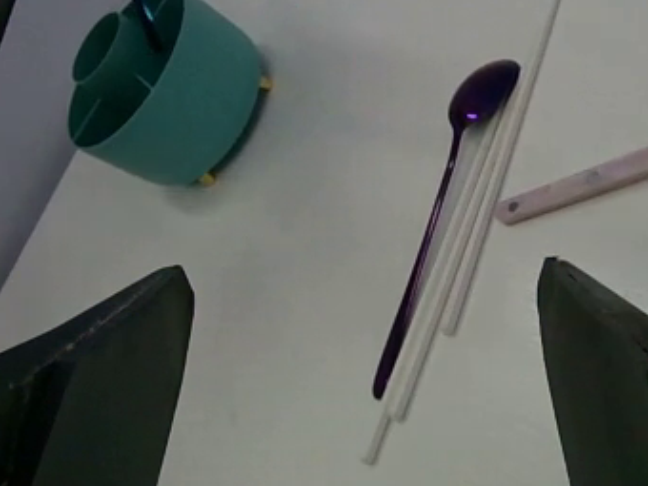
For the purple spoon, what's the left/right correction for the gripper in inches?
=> 2.3 inches to the right
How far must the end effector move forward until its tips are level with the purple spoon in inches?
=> 9.2 inches
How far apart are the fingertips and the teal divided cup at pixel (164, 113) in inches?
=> 16.4 inches
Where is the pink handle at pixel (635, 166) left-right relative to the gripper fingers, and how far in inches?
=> 4.8 inches to the right
